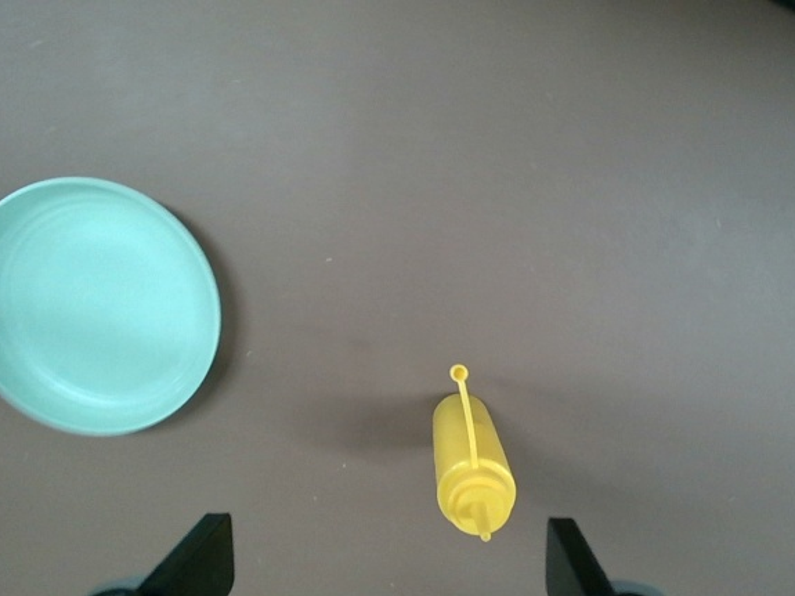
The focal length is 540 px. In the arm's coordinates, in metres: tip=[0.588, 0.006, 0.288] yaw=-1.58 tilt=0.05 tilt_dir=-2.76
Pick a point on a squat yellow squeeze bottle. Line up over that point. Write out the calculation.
Squat yellow squeeze bottle: pixel (472, 470)
Going straight down, the gripper lands at: (407, 351)
Gap right in the image ≈ 0.040 m
Gap up in the image ≈ -0.046 m
Image right, in the arm's axes = (cos(yaw), sin(yaw)) = (cos(-1.58), sin(-1.58)) = (-0.009, -1.000)
Image up, in the arm's axes = (-sin(yaw), cos(yaw)) = (1.000, -0.009)
Move = gap right × image right + gap up × image up = 0.040 × (-0.009, -1.000) + (-0.046) × (1.000, -0.009) = (-0.046, -0.040) m
New position = tip + move = (0.588, 0.006) + (-0.046, -0.040) = (0.542, -0.034) m
Distance to move = √((-0.046)² + (-0.040)²) = 0.061 m
Already lined up (within 0.02 m)? 0.061 ≥ 0.02, so no
